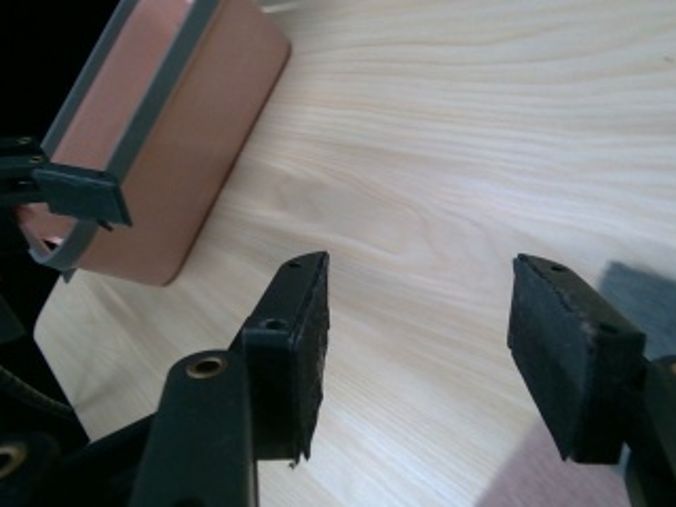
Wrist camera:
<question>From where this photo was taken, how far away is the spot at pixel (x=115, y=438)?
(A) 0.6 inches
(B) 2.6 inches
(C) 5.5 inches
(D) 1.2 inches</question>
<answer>B</answer>
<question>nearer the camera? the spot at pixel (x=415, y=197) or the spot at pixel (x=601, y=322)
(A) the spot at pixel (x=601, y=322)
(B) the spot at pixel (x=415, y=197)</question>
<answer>A</answer>
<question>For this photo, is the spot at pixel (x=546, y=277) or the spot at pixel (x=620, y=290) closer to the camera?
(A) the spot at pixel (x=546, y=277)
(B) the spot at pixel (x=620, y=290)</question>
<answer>A</answer>
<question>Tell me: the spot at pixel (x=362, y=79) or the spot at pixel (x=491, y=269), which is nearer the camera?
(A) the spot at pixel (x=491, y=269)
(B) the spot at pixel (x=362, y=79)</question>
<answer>A</answer>
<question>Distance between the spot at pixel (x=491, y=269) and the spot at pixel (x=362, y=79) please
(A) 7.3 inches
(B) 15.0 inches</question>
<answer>A</answer>
